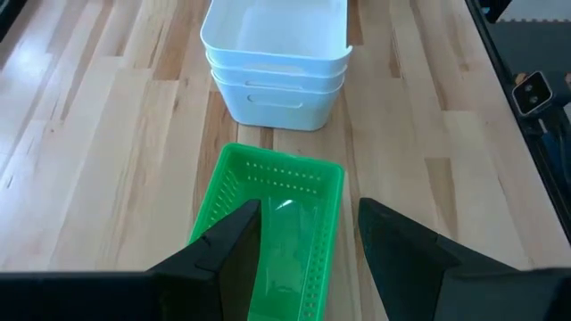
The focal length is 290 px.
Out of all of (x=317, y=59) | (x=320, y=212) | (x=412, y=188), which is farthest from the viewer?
(x=412, y=188)

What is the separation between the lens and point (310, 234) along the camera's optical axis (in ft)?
0.978

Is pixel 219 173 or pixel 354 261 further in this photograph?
pixel 354 261

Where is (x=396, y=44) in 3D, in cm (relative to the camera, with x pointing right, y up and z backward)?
(16.2, 17.7, -42.8)

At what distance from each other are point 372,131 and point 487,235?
0.550 ft

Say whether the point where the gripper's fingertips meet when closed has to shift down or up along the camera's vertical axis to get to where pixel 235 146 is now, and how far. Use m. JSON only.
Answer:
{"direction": "up", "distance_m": 0.034}

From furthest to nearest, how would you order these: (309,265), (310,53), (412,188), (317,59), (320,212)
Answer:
1. (310,53)
2. (412,188)
3. (320,212)
4. (309,265)
5. (317,59)

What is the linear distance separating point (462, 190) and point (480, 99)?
5.67 inches

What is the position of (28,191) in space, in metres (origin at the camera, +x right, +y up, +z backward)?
(-0.289, -0.031, -0.319)

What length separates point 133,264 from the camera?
287 mm

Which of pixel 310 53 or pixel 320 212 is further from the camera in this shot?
pixel 310 53

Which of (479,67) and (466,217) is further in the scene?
(479,67)

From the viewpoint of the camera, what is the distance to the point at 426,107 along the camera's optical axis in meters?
0.377

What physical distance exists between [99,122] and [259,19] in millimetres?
248

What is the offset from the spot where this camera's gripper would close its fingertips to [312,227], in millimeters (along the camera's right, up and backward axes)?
(16, -48, -191)

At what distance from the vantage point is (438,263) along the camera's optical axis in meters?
0.061

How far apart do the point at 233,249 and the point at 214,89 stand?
0.349 metres

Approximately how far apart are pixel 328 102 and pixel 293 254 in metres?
0.160

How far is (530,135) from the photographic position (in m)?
0.359

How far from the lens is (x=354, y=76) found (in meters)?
0.399

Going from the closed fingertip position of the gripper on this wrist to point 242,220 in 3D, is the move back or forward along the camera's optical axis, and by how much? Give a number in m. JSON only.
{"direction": "back", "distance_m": 0.025}

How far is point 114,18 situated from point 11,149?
0.789 feet

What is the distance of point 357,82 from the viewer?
15.51 inches

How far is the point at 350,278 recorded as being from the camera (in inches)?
11.18

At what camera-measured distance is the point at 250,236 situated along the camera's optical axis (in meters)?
0.082

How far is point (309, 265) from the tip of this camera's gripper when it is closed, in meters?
0.184

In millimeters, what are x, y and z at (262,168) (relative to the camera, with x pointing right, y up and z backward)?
(-25, -5, -287)
